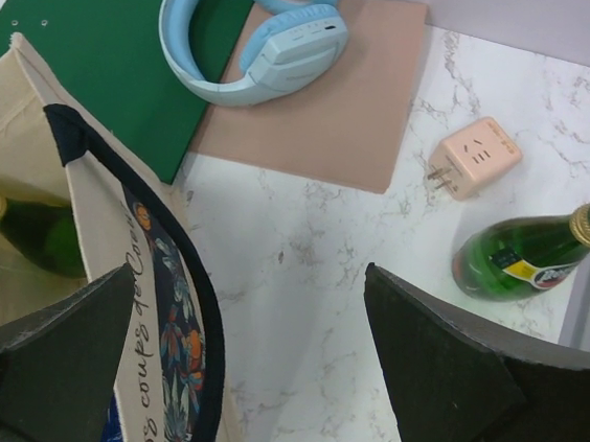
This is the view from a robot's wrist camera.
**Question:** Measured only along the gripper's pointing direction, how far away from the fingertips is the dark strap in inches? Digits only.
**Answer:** 3.8

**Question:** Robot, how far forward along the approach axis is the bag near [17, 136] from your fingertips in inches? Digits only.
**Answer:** 5.3

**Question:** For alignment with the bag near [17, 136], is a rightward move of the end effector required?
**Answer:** No.

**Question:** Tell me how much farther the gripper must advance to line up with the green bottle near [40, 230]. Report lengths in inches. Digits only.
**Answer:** 5.4

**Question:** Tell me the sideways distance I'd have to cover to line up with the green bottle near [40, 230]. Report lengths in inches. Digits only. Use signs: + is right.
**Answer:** -7.0

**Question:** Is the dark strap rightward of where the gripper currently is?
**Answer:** No.

